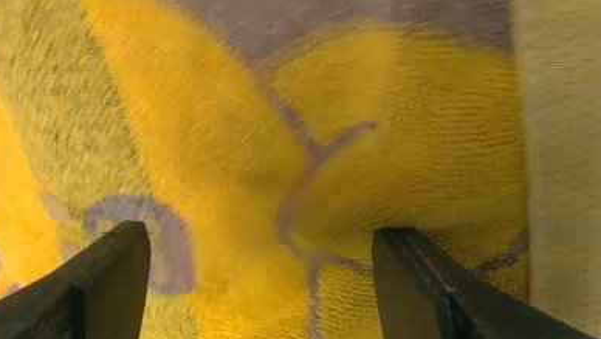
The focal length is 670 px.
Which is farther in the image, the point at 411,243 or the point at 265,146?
the point at 265,146

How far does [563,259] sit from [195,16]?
9.0 centimetres

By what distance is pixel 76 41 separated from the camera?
164mm

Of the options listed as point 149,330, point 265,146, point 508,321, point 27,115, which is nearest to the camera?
point 508,321

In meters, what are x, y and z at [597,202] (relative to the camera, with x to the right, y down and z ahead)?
(0.054, 0.006, 0.122)

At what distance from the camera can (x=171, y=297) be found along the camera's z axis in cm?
19.9

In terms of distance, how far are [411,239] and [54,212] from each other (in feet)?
0.406

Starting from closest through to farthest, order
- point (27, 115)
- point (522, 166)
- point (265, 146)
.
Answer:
1. point (522, 166)
2. point (265, 146)
3. point (27, 115)

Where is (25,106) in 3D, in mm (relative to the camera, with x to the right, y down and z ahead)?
(-77, -18, 187)

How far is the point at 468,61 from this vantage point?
0.118 m

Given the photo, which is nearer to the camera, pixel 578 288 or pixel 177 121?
pixel 578 288

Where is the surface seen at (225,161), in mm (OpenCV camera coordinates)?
(-18, -2, 159)

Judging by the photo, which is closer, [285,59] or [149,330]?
[285,59]

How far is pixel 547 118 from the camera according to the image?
0.117 metres

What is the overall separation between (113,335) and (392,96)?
0.067 meters

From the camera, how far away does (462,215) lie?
137mm

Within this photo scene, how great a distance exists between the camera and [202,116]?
0.513ft

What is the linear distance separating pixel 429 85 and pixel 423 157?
1.6 centimetres

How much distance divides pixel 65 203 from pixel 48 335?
12.0 cm

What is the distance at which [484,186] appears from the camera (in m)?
0.131

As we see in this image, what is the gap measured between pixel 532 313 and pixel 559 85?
0.042 meters

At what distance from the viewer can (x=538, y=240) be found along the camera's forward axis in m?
0.131

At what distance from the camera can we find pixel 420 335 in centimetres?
10.8
